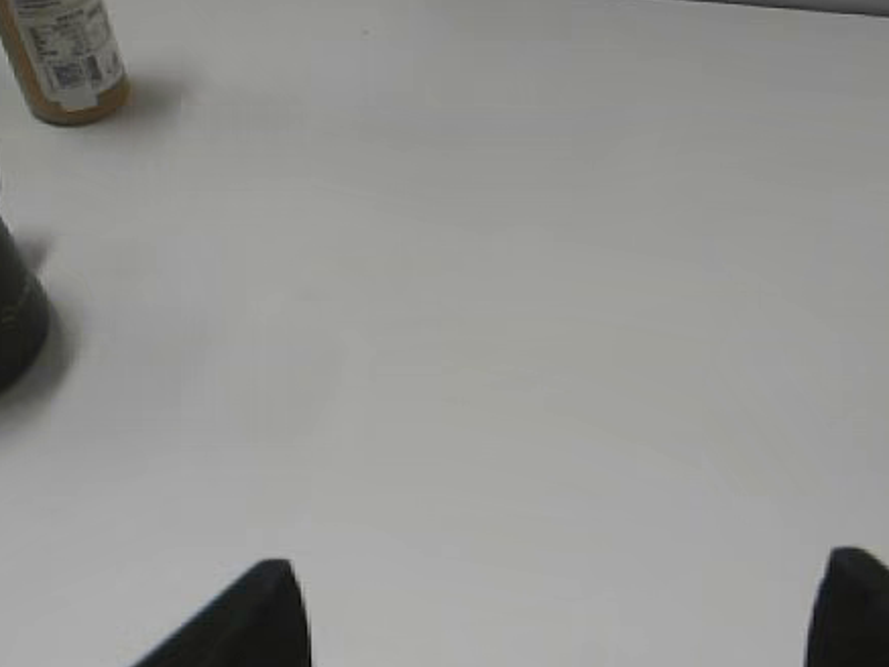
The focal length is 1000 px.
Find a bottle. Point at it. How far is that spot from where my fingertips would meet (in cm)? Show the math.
Where the fingertips would meet: pixel (566, 636), depth ≈ 12.1 cm
Bottle: pixel (53, 21), depth ≈ 47.3 cm
Forward = object depth − fingertip depth = 47.3 − 12.1 = 35.2 cm
Right of the fingertips ≈ -24.4 cm
Down from the fingertips ≈ -21.6 cm
Total distance = √(forward² + right² + down²) = √(35.2² + (-24.4)² + (-21.6)²) = 48.0 cm
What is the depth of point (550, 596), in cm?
36.1
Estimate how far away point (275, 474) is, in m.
0.387
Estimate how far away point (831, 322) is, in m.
0.457
